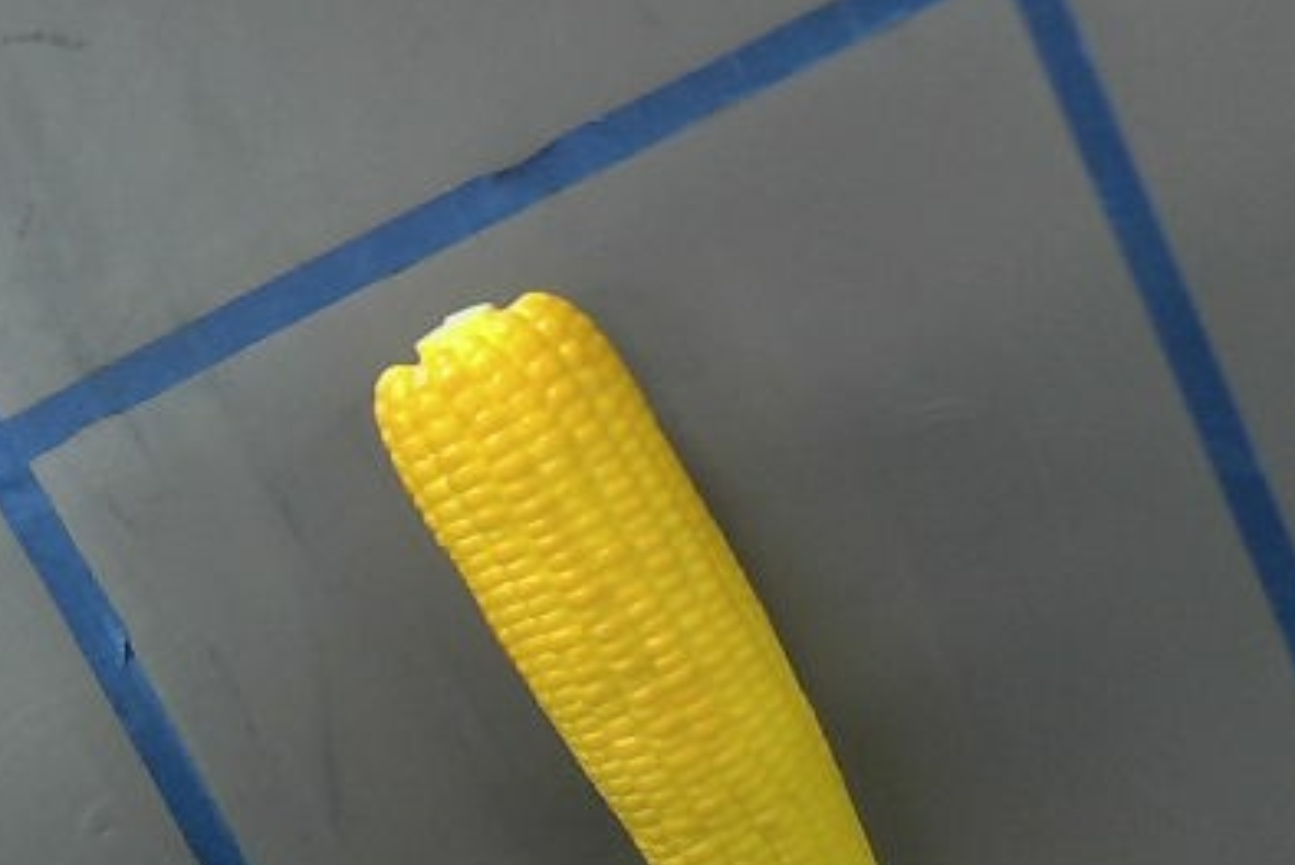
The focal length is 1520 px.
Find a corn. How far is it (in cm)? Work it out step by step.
Location: (534, 458)
Edge pixels: (574, 755), (774, 640)
Span in the image = √((774 − 574)² + (755 − 640)²) = 231 px
Real span ≈ 4.7 cm
Distance = focal length × real span / span in the image = 1520 × 4.7 / 231 = 30.9 cm
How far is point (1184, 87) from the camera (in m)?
0.327
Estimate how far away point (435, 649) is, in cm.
34.3
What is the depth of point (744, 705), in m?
0.303
